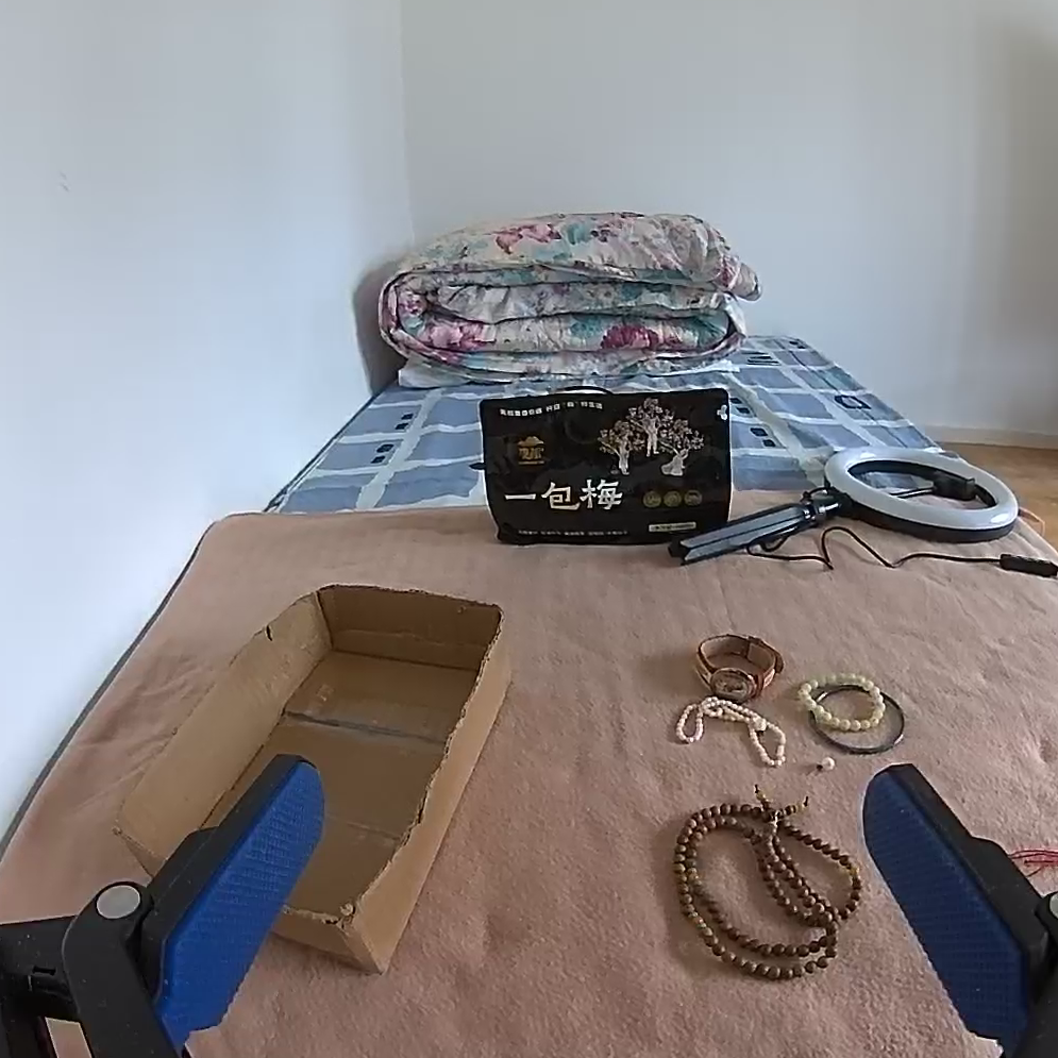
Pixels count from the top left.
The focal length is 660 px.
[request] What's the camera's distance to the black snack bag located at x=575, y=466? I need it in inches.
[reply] 24.6 inches
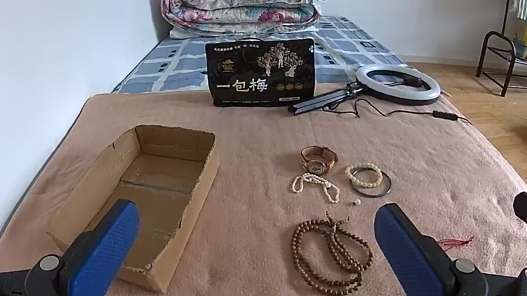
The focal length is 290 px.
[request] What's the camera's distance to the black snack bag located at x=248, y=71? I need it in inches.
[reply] 24.5 inches
